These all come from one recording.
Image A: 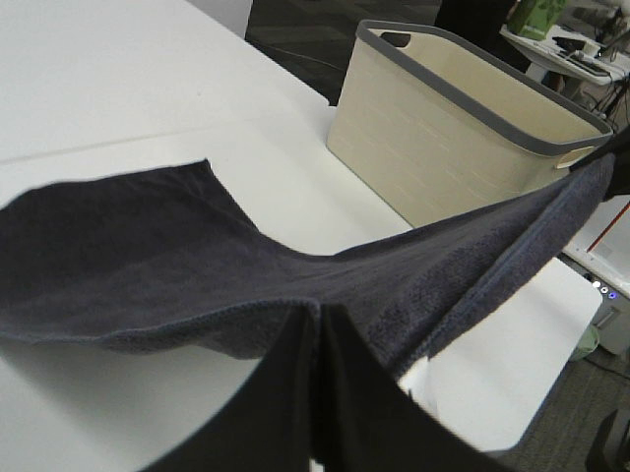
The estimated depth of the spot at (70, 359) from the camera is 383 mm.
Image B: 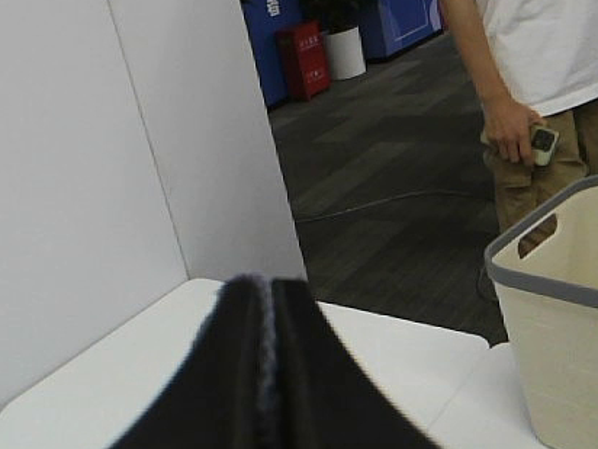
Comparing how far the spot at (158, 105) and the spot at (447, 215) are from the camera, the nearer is the spot at (158, 105).
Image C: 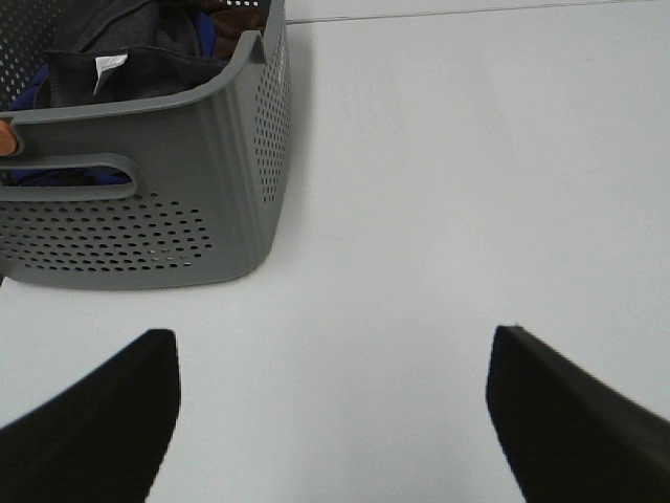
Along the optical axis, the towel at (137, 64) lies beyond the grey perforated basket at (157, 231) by 70 mm.
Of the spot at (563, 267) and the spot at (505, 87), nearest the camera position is the spot at (563, 267).
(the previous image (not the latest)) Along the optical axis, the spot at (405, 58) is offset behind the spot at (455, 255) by 3637 mm.
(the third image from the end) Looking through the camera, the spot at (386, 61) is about 702 mm away.
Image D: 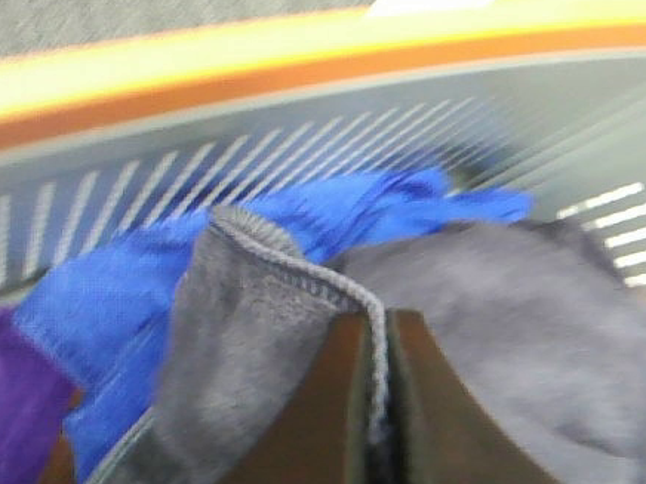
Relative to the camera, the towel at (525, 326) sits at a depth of 260 mm.
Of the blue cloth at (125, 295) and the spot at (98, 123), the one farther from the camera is the blue cloth at (125, 295).
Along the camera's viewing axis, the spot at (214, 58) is 152 mm out.
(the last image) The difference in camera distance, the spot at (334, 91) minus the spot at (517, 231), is -84 mm.
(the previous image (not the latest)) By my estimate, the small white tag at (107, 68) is 412 mm from the camera.
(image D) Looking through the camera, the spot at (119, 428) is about 254 mm away.
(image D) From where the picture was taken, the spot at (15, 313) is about 276 mm away.
